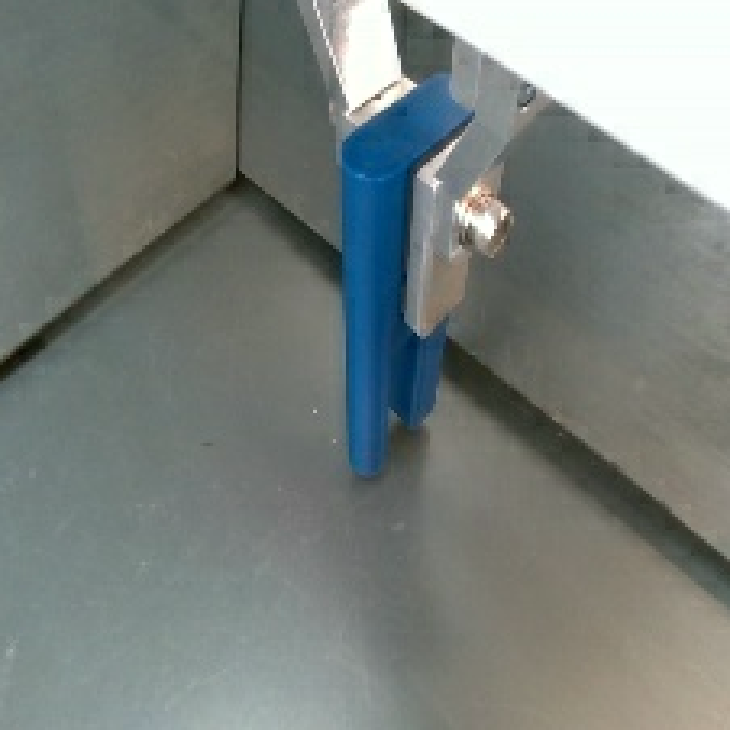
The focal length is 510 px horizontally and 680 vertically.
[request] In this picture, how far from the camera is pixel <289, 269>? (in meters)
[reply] approximately 0.254 meters
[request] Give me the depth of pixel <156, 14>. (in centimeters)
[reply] approximately 25.3 centimeters
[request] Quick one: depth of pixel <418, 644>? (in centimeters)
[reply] approximately 16.6 centimeters
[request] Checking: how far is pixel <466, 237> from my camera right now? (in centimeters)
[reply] approximately 12.0 centimeters
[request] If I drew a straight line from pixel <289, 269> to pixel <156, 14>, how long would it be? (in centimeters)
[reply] approximately 11.6 centimeters
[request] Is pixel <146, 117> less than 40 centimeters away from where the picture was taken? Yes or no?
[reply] yes
